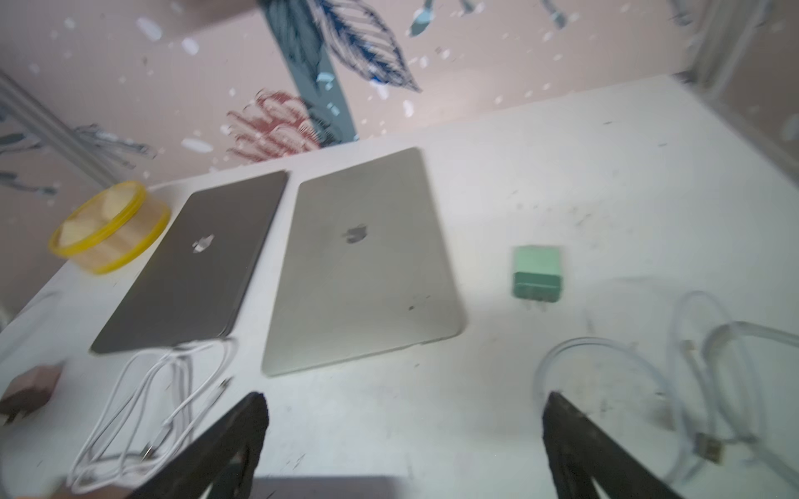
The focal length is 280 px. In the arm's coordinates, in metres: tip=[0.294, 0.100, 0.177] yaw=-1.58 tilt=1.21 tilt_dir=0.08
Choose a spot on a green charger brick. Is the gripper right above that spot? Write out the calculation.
Green charger brick: pixel (535, 272)
Where the gripper would land: (450, 469)
Gap right in the picture: about 0.100 m
Gap up in the picture: about 0.137 m
Picture right, in the arm's axes = (cos(yaw), sin(yaw)) = (cos(-1.58), sin(-1.58)) = (-0.009, -1.000)
Picture up, in the arm's axes = (-sin(yaw), cos(yaw)) = (1.000, -0.009)
Move = gap right * picture right + gap up * picture up = 0.100 * (-0.009, -1.000) + 0.137 * (1.000, -0.009) = (0.136, -0.101) m
New position = tip + move = (0.294, 0.100) + (0.136, -0.101) = (0.430, -0.001) m
Length of the move = sqrt(0.136^2 + (-0.101)^2) = 0.169 m
Lined up (within 0.02 m)? 0.169 >= 0.02, so no
